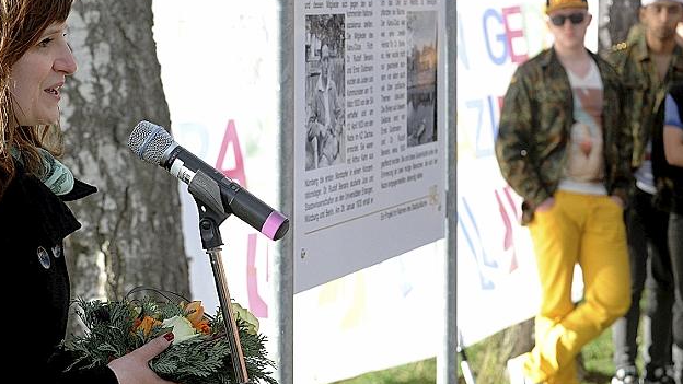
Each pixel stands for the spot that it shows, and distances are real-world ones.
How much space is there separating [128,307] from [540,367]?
14.6ft

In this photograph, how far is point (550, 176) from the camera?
21.2 feet

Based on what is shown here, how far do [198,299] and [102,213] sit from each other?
0.64 m

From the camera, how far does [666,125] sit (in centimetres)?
679

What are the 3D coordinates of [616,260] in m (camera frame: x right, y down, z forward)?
(1.35, 0.34, 6.60)

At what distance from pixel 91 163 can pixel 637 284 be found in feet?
12.9

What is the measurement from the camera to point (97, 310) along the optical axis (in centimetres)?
247

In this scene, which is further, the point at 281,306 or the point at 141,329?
the point at 281,306

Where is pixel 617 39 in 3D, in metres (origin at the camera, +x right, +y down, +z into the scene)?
(1.66, -0.91, 8.06)

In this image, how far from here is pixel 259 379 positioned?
2528mm

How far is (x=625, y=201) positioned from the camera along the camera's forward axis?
6.64 meters

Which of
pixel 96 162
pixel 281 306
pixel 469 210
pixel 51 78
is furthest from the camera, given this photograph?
pixel 469 210

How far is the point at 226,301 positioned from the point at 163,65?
2.49 metres

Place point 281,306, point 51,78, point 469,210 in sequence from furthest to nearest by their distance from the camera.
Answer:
point 469,210
point 281,306
point 51,78

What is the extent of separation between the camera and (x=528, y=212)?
21.5 feet

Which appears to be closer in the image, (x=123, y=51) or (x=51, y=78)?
(x=51, y=78)

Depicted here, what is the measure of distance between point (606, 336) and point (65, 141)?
606 cm

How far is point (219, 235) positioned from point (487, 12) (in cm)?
450

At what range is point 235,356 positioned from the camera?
241cm

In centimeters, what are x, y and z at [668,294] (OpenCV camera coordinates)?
(174, 55, 721)

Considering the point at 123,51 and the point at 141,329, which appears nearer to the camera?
the point at 141,329

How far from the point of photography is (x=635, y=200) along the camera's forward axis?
284 inches

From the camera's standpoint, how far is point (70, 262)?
13.9 feet
